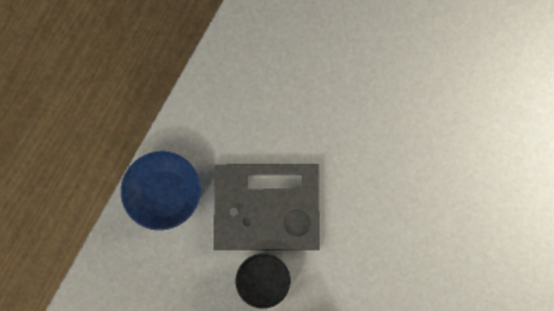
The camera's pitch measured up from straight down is 13 degrees.
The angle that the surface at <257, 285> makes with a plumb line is 90 degrees.
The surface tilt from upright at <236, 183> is 90 degrees.
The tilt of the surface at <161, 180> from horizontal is 0 degrees.
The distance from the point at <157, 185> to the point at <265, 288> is 0.19 m.
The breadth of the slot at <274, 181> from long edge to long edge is 0.02 m.
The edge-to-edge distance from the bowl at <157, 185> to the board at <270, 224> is 0.02 m.
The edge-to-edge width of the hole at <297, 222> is 0.03 m.
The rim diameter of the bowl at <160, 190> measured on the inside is 0.09 m.
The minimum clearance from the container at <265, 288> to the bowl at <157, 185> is 0.08 m.
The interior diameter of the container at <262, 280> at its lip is 0.06 m.
